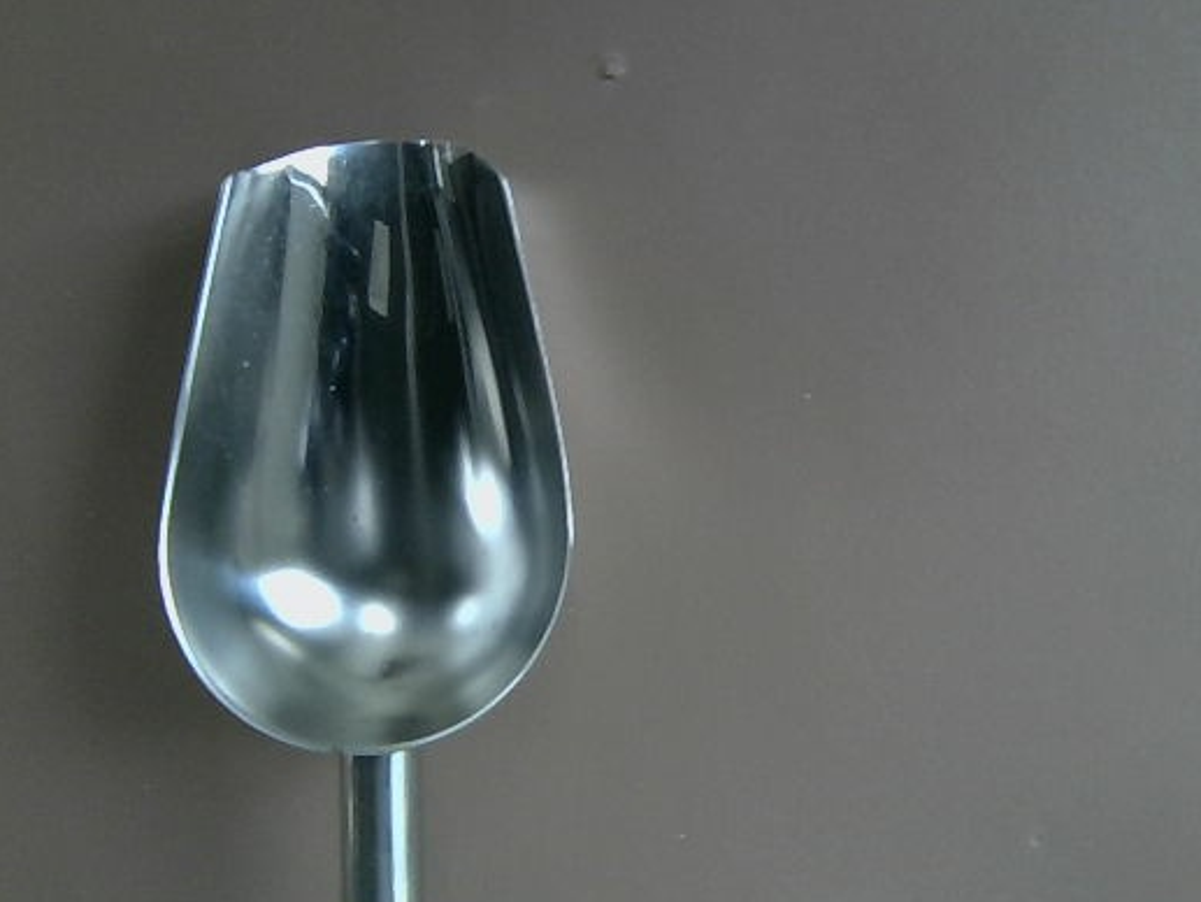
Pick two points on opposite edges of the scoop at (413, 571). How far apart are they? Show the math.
Actual span ≈ 10.6 cm
Endpoints: (161, 571), (565, 571)
Span in pixels = 565 − 161 = 404 px
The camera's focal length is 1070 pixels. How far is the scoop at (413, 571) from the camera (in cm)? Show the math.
Depth = focal length × actual span / span in pixels = 1070 × 10.6 / 404 = 28.1 cm
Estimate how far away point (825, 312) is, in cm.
28.9
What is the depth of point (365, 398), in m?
0.280
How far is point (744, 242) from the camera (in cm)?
28.8
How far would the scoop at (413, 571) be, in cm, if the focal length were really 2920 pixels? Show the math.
Depth = focal length × actual span / span in pixels = 2920 × 10.6 / 404 = 76.6 cm
